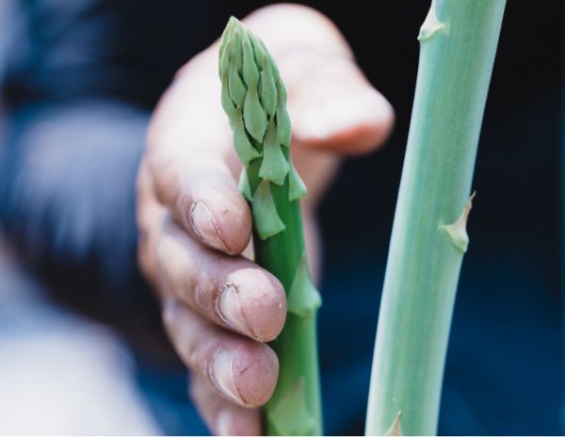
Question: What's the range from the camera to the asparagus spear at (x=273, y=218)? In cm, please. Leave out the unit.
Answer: 30.7

